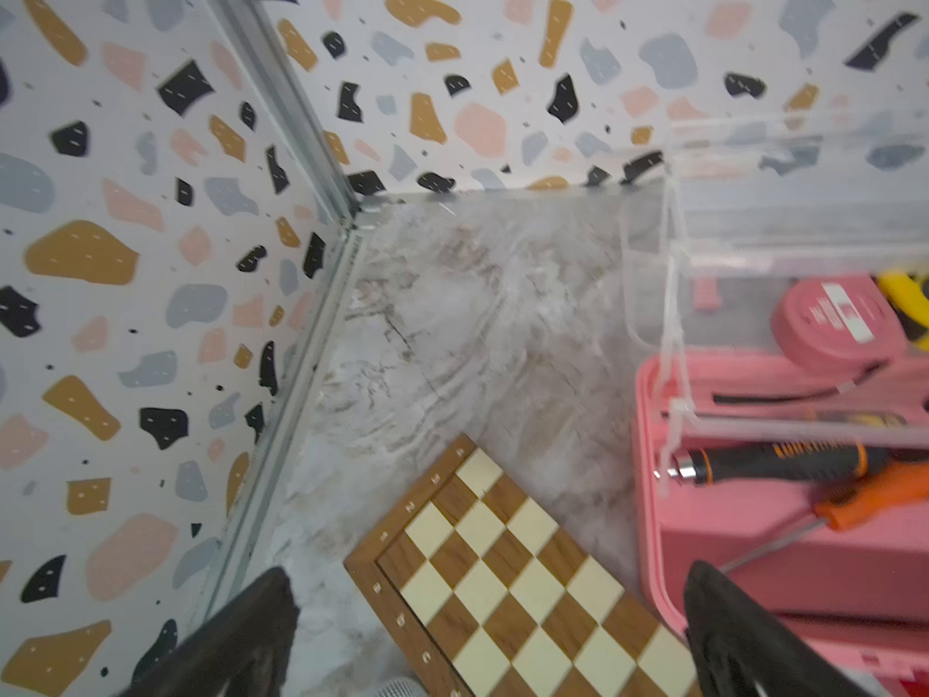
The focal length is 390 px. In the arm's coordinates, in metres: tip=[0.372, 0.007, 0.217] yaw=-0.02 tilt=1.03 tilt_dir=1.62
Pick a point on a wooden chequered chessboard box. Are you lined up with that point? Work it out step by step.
Wooden chequered chessboard box: at (517, 590)
Spot straight below the gripper: (524, 606)
Error right in the picture ≈ -0.003 m
Error up in the picture ≈ 0.008 m
Picture right, in the arm's axes = (cos(yaw), sin(yaw)) = (cos(-0.02), sin(-0.02)) = (1.000, -0.020)
Picture up, in the arm's axes = (-sin(yaw), cos(yaw)) = (0.020, 1.000)
Move = error right * picture right + error up * picture up = -0.003 * (1.000, -0.020) + 0.008 * (0.020, 1.000) = (-0.003, 0.008) m
Goal = tip + move = (0.372, 0.007) + (-0.003, 0.008) = (0.369, 0.015) m
Length of the move = sqrt((-0.003)^2 + 0.008^2) = 0.009 m
Lined up (within 0.02 m)? 0.009 < 0.02, so yes
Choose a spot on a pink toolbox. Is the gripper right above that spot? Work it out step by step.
Pink toolbox: at (843, 561)
Spot straight below the gripper: (524, 606)
Error right in the picture ≈ 0.210 m
Error up in the picture ≈ 0.022 m
Picture right, in the arm's axes = (cos(yaw), sin(yaw)) = (cos(-0.02), sin(-0.02)) = (1.000, -0.020)
Picture up, in the arm's axes = (-sin(yaw), cos(yaw)) = (0.020, 1.000)
Move = error right * picture right + error up * picture up = 0.210 * (1.000, -0.020) + 0.022 * (0.020, 1.000) = (0.210, 0.018) m
Goal = tip + move = (0.372, 0.007) + (0.210, 0.018) = (0.582, 0.025) m
Length of the move = sqrt(0.210^2 + 0.018^2) = 0.211 m
Lined up (within 0.02 m)? 0.211 >= 0.02, so no
